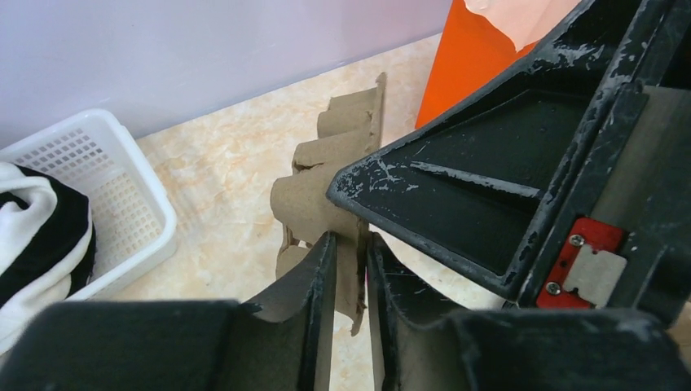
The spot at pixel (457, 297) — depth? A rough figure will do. 0.50 m
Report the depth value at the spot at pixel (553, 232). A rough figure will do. 0.08 m
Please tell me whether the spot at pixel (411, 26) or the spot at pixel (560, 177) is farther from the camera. the spot at pixel (411, 26)
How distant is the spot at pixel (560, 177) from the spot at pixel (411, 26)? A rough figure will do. 0.71 m
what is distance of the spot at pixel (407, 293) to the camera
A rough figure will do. 0.08 m
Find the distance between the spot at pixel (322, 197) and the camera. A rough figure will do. 0.15 m
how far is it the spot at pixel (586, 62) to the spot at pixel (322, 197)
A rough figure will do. 0.10 m
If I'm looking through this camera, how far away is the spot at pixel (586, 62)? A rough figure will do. 0.09 m
